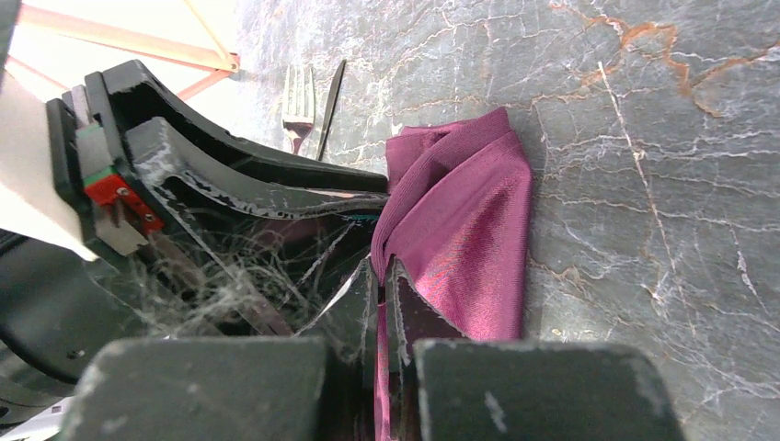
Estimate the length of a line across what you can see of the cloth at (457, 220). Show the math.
Actual size ~ 5.8 cm
Endpoints: (381, 215), (527, 226)
Size in pixels = sqrt((527 - 381)**2 + (226 - 215)**2) = 146 px
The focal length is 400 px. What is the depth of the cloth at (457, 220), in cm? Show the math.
Distance from the camera = focal length * actual size / size in pixels = 400 * 5.8 / 146 = 15.9 cm
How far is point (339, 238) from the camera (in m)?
0.162
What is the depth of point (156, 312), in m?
0.114
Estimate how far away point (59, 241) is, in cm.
9.5
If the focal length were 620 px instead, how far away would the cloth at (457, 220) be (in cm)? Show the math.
Distance from the camera = focal length * actual size / size in pixels = 620 * 5.8 / 146 = 24.6 cm
